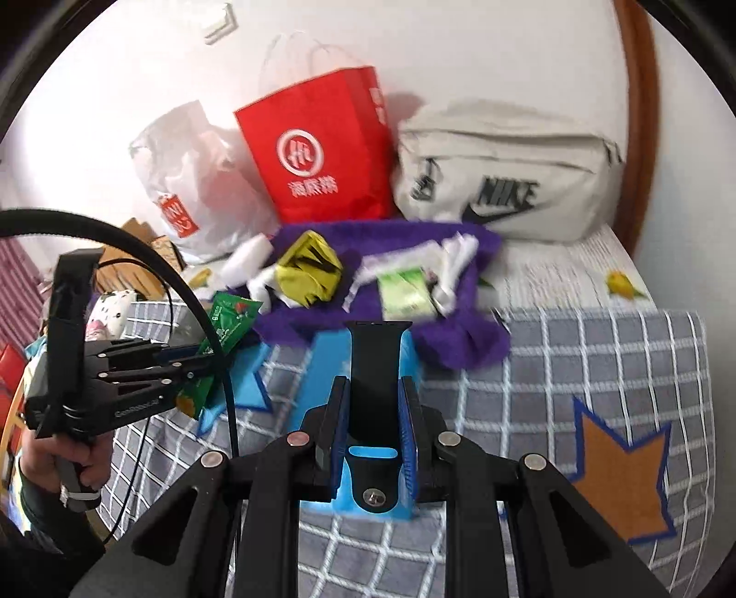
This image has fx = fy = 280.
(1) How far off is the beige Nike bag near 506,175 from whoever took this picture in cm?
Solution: That's 32.0 cm.
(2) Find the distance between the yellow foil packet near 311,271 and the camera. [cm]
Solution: Depth: 34.5 cm.
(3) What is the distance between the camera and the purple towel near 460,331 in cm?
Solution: Depth: 24.7 cm.
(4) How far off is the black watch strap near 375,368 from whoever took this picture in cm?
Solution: The camera is 12.2 cm from the black watch strap near 375,368.
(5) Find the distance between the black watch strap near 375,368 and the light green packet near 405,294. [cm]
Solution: About 18.9 cm.
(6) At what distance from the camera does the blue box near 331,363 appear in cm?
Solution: Roughly 23.0 cm.
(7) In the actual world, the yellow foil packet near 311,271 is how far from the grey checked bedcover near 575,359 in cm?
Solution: Roughly 31.8 cm in a straight line.
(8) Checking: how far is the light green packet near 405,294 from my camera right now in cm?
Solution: 30.3 cm or so.
